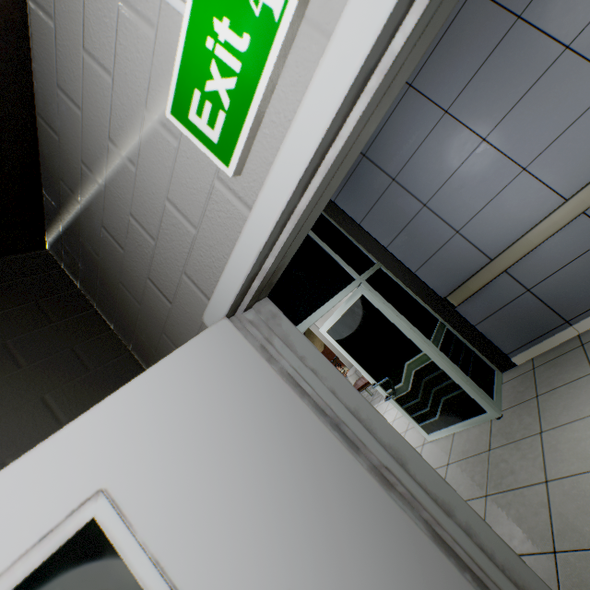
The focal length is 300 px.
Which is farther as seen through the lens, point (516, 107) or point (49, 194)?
point (516, 107)

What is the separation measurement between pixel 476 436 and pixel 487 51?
3.79 metres

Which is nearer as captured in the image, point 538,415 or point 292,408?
point 292,408

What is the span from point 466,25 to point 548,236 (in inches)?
85.4

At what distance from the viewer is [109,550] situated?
63 centimetres

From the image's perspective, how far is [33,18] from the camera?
105 centimetres

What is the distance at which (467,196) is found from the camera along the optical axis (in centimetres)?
324

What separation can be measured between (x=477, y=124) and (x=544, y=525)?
3.39 meters

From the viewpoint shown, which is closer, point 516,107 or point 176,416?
point 176,416

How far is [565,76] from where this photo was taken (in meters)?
2.55

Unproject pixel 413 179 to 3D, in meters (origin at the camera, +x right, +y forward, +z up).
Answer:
(1.40, 3.48, 1.36)

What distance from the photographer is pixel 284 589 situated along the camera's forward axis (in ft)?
2.17

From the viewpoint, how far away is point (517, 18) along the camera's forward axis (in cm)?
259

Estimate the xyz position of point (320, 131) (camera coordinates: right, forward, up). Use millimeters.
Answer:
(52, 605, 336)

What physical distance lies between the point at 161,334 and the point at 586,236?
3792 millimetres

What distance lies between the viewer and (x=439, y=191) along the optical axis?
338 cm

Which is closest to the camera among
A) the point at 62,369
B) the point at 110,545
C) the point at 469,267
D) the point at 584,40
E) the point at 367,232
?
the point at 110,545

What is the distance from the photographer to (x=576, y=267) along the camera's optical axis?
116 inches

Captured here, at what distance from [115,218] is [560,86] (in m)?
3.69

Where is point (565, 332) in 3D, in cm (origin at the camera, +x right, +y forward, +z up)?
(291, 317, -40)

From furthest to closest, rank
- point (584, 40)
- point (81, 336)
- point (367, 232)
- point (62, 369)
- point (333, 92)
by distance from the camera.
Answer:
point (367, 232) → point (584, 40) → point (81, 336) → point (62, 369) → point (333, 92)

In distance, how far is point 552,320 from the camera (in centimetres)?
321

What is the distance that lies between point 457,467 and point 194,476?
3.19 metres
